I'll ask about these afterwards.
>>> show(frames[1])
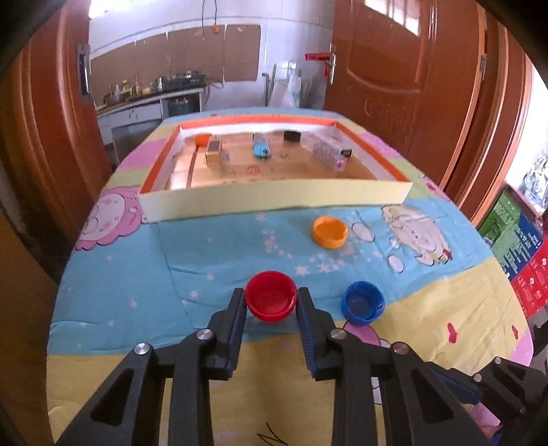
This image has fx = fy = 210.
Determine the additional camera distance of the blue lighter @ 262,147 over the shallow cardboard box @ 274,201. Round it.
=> About 7 centimetres.
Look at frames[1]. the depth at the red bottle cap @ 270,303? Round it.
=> About 12 centimetres.
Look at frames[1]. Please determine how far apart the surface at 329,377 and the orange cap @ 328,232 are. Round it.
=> About 13 centimetres.
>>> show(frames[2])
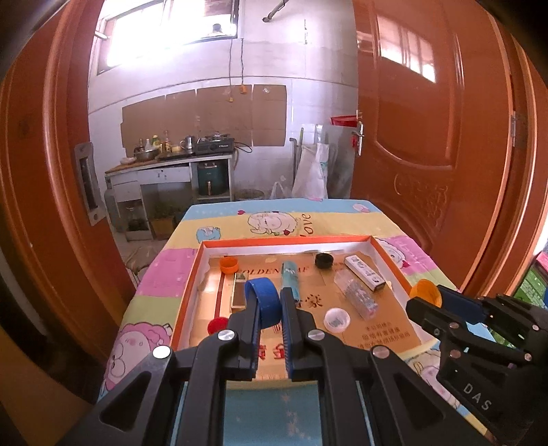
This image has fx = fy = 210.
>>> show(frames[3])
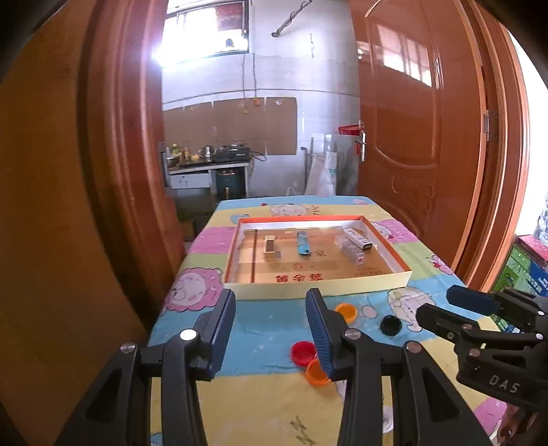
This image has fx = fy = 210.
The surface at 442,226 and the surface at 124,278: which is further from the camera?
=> The surface at 442,226.
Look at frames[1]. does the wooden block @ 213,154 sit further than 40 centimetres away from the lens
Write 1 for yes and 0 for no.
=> 0
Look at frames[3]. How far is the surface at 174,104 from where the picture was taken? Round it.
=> About 179 centimetres.
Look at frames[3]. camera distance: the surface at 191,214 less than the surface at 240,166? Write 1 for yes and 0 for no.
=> 0
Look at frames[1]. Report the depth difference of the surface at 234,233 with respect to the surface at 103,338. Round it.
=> About 8 centimetres.
